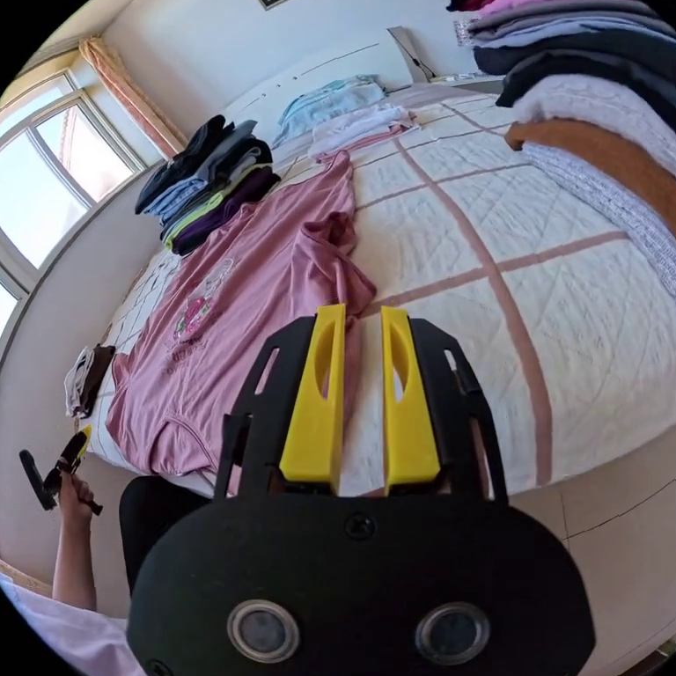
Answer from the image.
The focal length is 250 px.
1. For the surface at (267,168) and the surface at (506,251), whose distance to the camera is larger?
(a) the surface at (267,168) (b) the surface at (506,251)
(a) the surface at (267,168)
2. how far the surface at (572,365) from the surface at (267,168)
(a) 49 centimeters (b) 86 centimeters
(b) 86 centimeters
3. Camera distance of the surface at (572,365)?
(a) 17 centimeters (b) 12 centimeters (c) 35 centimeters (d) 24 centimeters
(b) 12 centimeters
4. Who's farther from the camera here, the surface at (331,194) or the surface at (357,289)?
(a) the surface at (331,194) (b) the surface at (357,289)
(a) the surface at (331,194)
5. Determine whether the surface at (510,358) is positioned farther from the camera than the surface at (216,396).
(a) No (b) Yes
(a) No
